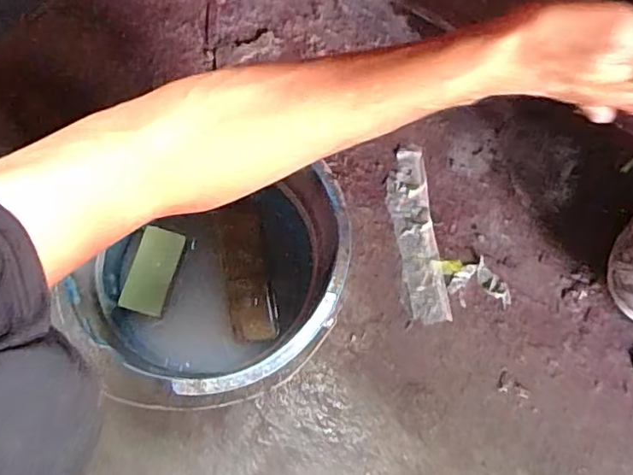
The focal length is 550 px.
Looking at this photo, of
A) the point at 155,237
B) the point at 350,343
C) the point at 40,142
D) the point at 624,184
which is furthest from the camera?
the point at 624,184

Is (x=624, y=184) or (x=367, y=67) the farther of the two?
(x=624, y=184)

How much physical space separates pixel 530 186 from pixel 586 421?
31.9cm

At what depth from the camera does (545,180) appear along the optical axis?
2.657 ft

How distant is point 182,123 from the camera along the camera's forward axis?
337mm

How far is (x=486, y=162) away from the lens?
0.810 metres

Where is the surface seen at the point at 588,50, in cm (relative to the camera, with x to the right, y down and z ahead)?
(16.0, -11.0, 33.7)

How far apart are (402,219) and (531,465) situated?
346 millimetres

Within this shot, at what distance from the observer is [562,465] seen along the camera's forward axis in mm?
695

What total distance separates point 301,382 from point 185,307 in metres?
0.179

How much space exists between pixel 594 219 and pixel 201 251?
1.792 feet

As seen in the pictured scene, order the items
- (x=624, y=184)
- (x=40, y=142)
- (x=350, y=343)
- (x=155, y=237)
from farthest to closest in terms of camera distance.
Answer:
(x=624, y=184), (x=350, y=343), (x=155, y=237), (x=40, y=142)

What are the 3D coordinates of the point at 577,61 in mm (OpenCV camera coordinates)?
(155, -106, 342)

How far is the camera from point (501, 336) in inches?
29.15

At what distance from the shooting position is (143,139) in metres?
0.327

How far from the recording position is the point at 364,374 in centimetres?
69.4

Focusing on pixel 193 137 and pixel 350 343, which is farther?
pixel 350 343

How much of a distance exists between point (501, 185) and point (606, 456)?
37.0 cm

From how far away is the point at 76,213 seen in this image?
0.298 meters

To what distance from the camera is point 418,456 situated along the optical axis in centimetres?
67.5

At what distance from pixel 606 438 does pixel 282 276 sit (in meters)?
0.455

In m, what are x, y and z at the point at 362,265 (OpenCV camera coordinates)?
(0.061, 0.037, 0.742)

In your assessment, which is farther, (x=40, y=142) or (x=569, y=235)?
(x=569, y=235)
